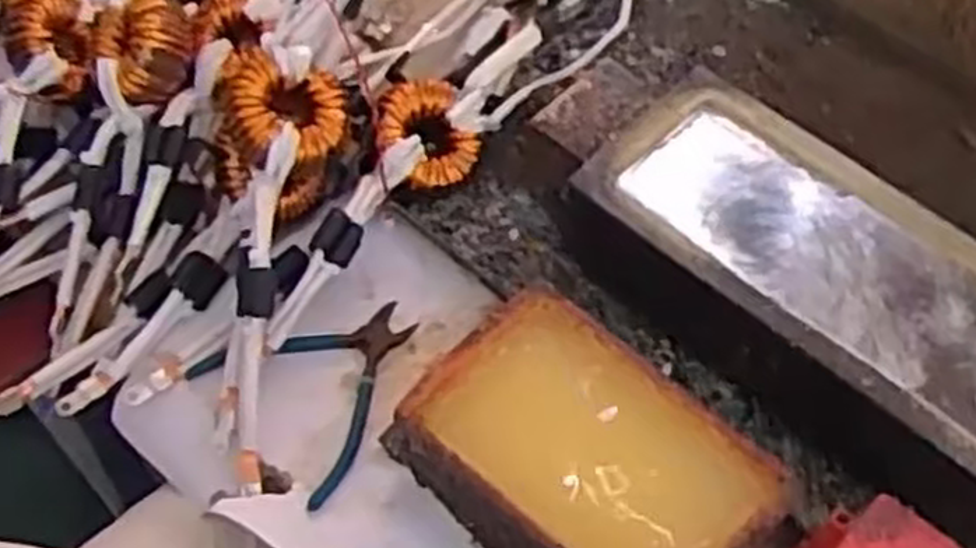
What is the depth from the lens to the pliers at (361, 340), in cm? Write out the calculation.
Opposite edges: (187, 378), (416, 325)
Real span parallel to the image plane: about 15.1 cm
Apparent span = sqrt((416 - 187)^2 + (378 - 325)^2) = 235 px
Focal length: about 1080 px
Depth = focal length * real span / apparent span = 1080 * 15.1 / 235 = 69.4 cm
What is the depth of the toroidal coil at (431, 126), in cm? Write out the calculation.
Opposite edges: (429, 78), (429, 190)
Real span parallel to the image plane: about 7.7 cm
Apparent span = 190 - 78 = 112 px
Depth = focal length * real span / apparent span = 1080 * 7.7 / 112 = 74.2 cm
